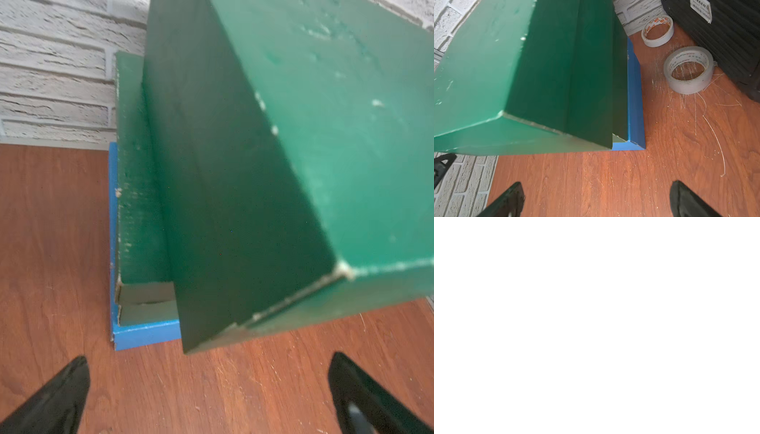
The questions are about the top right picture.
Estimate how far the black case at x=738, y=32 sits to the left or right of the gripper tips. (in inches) right 8.0 in
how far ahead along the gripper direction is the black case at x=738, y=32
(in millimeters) 179 mm
